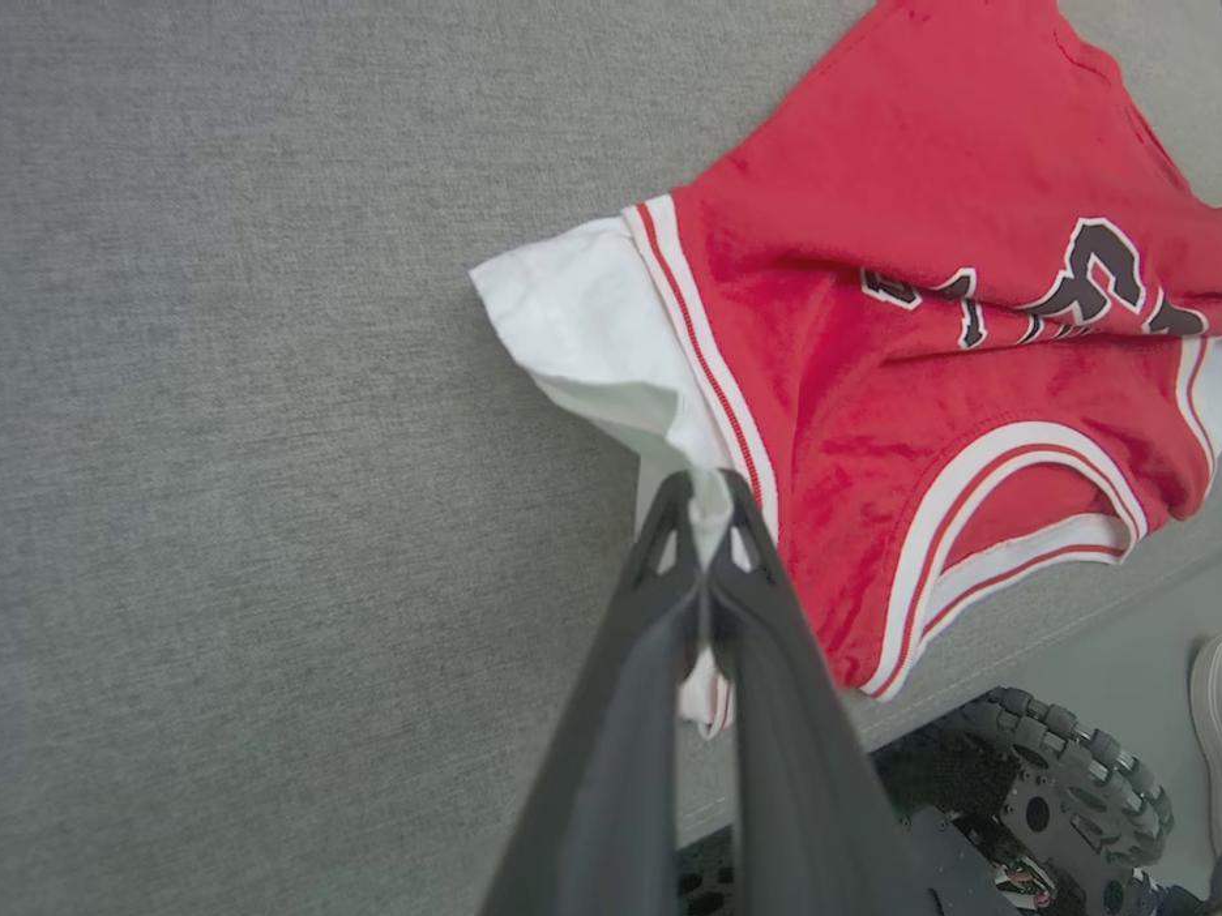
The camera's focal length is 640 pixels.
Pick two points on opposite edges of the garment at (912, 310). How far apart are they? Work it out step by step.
Real size: about 22.1 cm
Opposite edges: (780, 107), (1075, 559)
Size in pixels = sqrt((1075 - 780)^2 + (559 - 107)^2) = 540 px
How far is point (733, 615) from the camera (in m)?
0.076
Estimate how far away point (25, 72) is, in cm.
14.3
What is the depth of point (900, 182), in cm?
24.4
